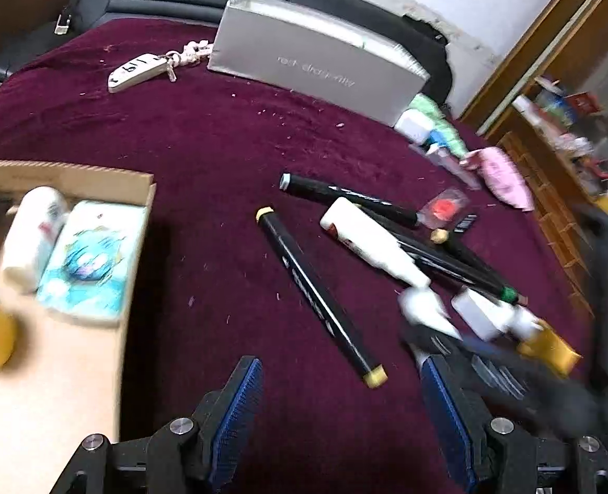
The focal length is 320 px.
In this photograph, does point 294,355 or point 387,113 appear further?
point 387,113

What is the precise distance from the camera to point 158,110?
0.293 m

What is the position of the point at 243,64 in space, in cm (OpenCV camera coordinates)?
(-8.6, -24.5, 37.5)

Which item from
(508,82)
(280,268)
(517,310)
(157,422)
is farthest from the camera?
(508,82)

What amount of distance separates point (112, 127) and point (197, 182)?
0.118m

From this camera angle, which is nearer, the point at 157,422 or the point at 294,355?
the point at 157,422

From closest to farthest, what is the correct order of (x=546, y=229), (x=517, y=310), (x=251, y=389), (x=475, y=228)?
(x=251, y=389)
(x=517, y=310)
(x=475, y=228)
(x=546, y=229)

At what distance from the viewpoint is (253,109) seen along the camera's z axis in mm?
350

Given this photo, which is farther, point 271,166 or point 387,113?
point 387,113

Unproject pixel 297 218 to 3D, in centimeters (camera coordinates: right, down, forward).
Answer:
(-0.5, -2.4, 26.6)

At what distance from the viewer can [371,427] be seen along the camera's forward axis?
6.88 inches

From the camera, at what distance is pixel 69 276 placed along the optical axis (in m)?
0.144

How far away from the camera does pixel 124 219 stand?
0.587 feet

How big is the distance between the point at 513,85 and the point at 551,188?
2.490 ft

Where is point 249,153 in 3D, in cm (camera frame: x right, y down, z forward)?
(-5.3, -8.9, 29.5)

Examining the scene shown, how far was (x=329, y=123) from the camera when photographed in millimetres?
392

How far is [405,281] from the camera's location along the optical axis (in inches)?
9.80

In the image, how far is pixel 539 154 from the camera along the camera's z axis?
0.975 meters

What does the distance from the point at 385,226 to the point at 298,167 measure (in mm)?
103

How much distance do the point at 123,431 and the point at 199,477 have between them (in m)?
0.103

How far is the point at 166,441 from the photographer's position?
0.065m

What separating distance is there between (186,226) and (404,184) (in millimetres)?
260

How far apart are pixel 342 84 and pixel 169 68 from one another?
229mm
